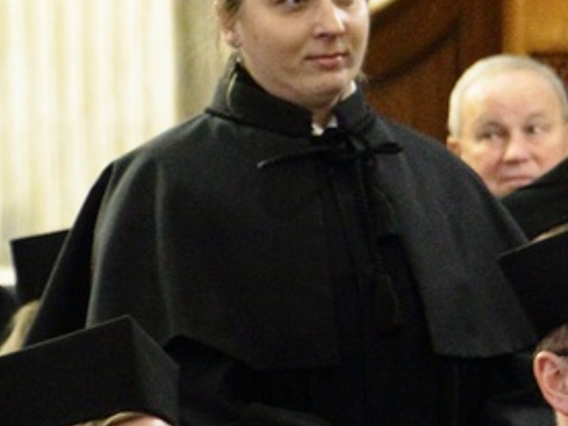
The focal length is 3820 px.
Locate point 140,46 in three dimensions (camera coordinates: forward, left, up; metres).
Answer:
(13.91, 0.52, 0.61)

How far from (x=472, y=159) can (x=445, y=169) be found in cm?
195

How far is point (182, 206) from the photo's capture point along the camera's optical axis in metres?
6.55

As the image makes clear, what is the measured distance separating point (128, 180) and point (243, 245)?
9.3 inches

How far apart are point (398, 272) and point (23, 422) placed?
1316mm

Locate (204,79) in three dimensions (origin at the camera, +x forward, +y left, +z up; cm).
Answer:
(1376, 29, 48)

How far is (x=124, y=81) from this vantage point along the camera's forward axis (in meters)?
14.1

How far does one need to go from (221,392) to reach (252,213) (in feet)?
1.15

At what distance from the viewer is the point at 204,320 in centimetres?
643

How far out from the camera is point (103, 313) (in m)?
6.49

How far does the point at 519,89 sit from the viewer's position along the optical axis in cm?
876

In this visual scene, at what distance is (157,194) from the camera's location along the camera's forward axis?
6551mm

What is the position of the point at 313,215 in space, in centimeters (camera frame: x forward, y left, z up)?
(657, -5, 0)

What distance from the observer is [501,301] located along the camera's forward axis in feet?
21.9

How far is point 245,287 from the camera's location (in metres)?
6.48

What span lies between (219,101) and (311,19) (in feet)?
1.24

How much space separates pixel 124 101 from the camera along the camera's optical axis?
14.1 metres

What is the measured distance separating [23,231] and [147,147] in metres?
8.35
